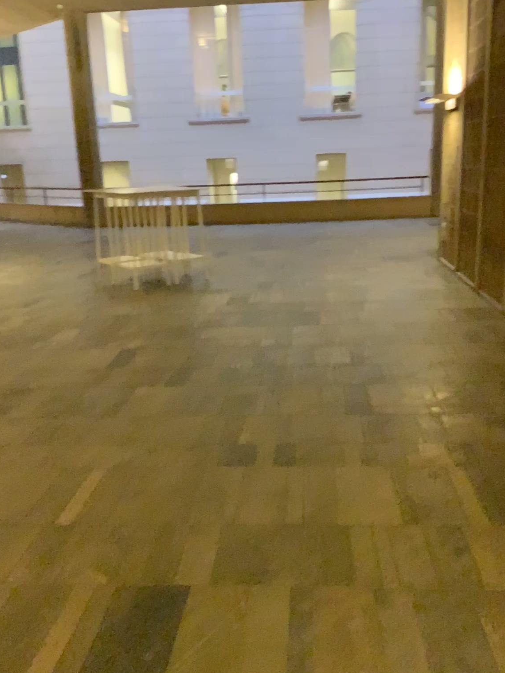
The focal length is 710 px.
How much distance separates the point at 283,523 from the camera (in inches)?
122

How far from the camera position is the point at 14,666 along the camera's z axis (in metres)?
2.25

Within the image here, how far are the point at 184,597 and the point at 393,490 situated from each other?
1.22m

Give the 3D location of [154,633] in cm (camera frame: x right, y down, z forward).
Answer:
(-33, 101, 239)

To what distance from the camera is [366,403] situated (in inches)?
178

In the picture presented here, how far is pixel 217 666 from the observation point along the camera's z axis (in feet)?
7.26

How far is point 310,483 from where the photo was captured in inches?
136

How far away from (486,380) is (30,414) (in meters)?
3.02

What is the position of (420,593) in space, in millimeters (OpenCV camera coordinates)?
(608, 933, 2547)

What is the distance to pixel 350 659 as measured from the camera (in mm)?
2217

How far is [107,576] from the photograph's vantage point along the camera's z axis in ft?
8.95

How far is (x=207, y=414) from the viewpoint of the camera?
4.45 m

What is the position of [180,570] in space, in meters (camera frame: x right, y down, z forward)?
(-0.28, 0.92, 2.76)

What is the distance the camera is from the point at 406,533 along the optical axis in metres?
2.96
